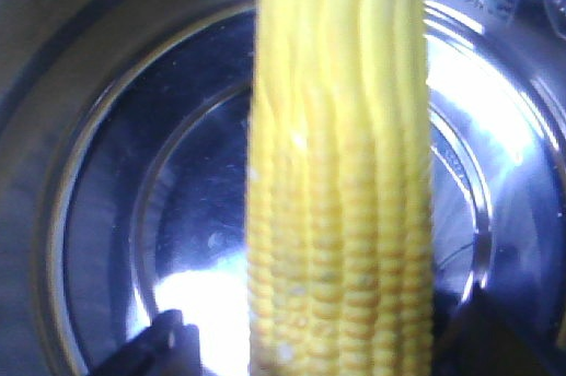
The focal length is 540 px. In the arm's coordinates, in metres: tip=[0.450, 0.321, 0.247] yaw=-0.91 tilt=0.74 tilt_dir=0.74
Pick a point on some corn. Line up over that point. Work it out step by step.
Corn: pixel (339, 231)
Spot straight below the gripper: (332, 343)
Gap right in the picture ≈ 0.003 m
Gap up in the picture ≈ 0.020 m
Picture right, in the arm's axes = (cos(yaw), sin(yaw)) = (cos(-0.91), sin(-0.91)) = (0.614, -0.790)
Picture up, in the arm's axes = (-sin(yaw), cos(yaw)) = (0.790, 0.614)
Move = gap right × picture right + gap up × picture up = 0.003 × (0.614, -0.790) + 0.020 × (0.790, 0.614) = (0.018, 0.010) m
New position = tip + move = (0.450, 0.321) + (0.018, 0.010) = (0.468, 0.331) m
Distance to move = √(0.018² + 0.010²) = 0.021 m
Already lined up (within 0.02 m)? 0.021 ≥ 0.02, so no
